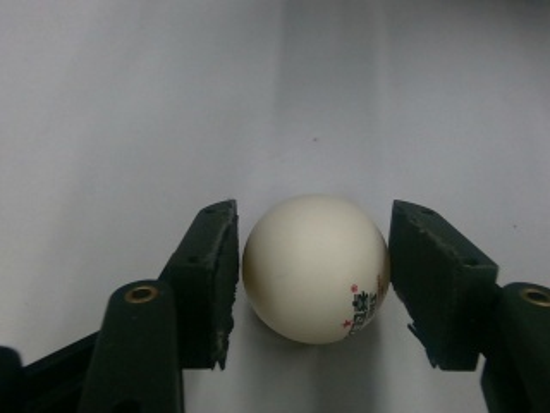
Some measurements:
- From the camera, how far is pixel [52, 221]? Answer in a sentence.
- In camera coordinates, pixel [52, 221] has a depth of 6 in.
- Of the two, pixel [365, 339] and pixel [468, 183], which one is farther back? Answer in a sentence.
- Depth comparison of pixel [365, 339] and pixel [468, 183]: the farther is pixel [468, 183].
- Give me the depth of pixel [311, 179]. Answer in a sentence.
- The z-distance from the camera to pixel [311, 179] is 6 in.
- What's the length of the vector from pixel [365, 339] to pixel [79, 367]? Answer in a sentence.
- The straight-line distance between pixel [365, 339] and pixel [79, 367] is 3 in.
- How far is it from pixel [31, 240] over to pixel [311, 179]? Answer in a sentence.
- The Euclidean distance from pixel [31, 240] to pixel [311, 179] measures 4 in.
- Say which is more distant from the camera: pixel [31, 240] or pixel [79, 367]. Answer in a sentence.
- Of pixel [31, 240] and pixel [79, 367], the one with the larger depth is pixel [31, 240].
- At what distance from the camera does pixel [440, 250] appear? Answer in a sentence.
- The distance between the camera and pixel [440, 250] comes out to 3 in.
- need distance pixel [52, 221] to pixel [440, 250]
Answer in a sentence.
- The distance from pixel [52, 221] to pixel [440, 250] is 5 in.
